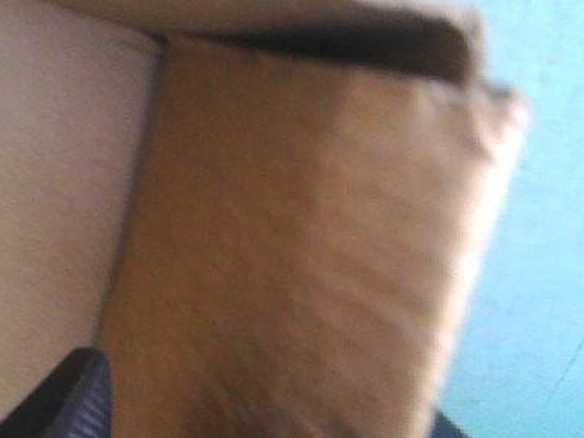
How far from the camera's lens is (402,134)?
0.088 metres

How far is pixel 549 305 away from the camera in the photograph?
0.205 m

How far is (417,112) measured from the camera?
0.087m

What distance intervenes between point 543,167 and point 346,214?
11.8 centimetres

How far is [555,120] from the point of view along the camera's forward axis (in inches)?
7.62

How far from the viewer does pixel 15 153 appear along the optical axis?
0.537ft

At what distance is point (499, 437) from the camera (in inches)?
8.34

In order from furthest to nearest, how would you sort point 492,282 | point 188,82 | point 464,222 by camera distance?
point 492,282 > point 188,82 > point 464,222

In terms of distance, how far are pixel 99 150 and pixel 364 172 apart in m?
0.093

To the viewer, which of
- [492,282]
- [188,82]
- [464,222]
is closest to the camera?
[464,222]

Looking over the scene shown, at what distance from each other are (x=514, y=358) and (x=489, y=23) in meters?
0.087

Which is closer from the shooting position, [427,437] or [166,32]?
[427,437]

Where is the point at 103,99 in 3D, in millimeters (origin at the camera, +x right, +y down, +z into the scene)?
(-42, -27, 165)

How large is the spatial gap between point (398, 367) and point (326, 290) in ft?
0.044

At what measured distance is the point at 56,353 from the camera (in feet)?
0.581

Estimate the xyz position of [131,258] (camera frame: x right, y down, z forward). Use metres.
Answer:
(-0.036, 0.009, 0.165)

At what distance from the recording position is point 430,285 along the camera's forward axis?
0.085 meters

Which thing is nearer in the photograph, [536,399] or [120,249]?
[120,249]

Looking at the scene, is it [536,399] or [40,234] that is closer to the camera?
[40,234]

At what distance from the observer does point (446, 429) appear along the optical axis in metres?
0.097

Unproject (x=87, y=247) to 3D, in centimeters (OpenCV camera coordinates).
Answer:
(-4.8, 0.7, 17.2)

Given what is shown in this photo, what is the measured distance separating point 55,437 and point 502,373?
14.7 cm

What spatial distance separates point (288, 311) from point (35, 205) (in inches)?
3.57
